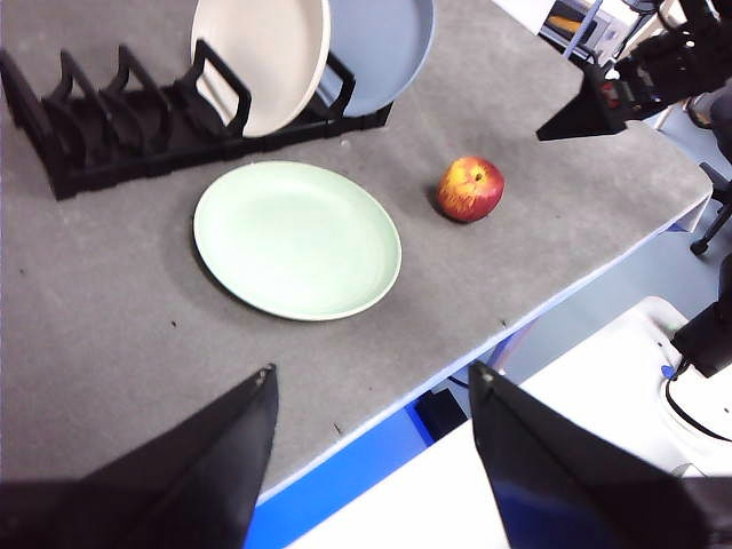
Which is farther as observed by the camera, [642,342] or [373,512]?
[642,342]

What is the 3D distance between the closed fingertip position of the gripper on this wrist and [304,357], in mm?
320

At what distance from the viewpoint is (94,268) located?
0.435 meters

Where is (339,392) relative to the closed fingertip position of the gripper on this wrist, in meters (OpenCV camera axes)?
(-0.030, 0.072, 0.301)

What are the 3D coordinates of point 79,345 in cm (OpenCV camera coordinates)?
(-22.1, 5.3, 39.2)

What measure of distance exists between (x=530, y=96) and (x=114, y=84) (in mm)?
638

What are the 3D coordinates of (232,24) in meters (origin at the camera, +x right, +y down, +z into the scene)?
(-0.156, -0.275, 0.573)

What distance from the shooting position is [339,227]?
54.2cm

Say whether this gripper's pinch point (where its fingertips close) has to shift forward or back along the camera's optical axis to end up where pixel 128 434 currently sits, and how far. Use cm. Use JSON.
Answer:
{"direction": "forward", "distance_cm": 23.2}

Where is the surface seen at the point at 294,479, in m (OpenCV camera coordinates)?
(-0.059, 0.151, 0.385)

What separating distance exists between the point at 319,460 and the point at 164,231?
0.251m

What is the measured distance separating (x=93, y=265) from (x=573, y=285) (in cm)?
50.4

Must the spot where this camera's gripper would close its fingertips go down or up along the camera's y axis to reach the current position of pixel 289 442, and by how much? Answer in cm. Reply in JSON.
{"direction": "down", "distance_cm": 10.0}

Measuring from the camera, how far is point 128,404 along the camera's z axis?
1.238 feet

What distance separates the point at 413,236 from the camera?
0.582 metres

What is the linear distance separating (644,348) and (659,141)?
1.673ft

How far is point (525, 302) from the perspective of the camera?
1.874 ft

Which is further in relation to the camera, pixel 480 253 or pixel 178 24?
pixel 178 24

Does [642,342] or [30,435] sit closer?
[30,435]

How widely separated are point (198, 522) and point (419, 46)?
602 millimetres

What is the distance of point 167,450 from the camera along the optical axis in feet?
0.287

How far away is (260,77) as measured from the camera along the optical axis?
0.561 m

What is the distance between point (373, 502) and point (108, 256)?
29.9cm

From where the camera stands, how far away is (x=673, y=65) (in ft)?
1.547

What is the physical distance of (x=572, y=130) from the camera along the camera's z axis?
0.546m

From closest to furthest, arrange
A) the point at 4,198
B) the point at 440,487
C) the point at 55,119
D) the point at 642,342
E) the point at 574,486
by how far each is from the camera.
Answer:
the point at 574,486 < the point at 440,487 < the point at 4,198 < the point at 55,119 < the point at 642,342

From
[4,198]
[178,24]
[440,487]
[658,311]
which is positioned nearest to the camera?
[440,487]
